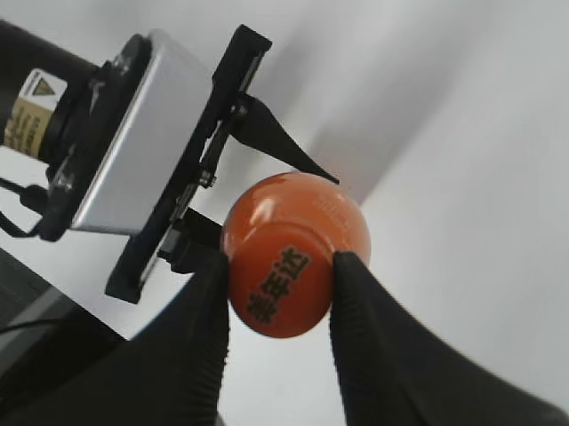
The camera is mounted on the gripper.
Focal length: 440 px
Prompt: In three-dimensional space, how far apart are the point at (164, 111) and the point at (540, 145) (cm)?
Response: 29

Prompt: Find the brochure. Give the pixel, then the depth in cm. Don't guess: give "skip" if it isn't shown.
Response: skip

